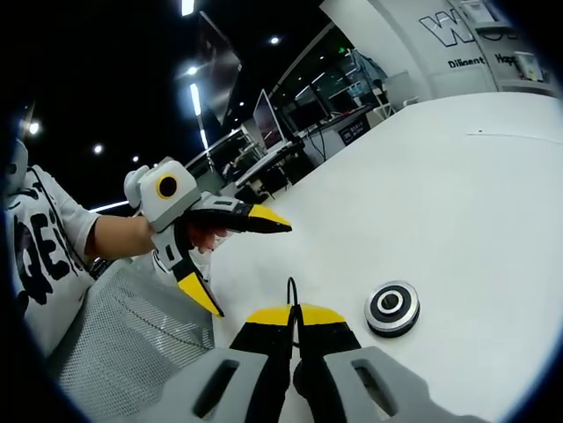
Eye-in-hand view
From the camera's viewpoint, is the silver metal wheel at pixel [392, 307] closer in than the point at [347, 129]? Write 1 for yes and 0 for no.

1

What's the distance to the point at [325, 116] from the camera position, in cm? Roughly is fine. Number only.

233

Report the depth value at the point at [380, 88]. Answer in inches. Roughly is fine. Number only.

62

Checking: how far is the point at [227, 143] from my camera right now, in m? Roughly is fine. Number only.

4.07

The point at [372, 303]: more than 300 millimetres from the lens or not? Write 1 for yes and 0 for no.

0

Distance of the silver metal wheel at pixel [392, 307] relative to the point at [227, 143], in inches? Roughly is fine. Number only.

182

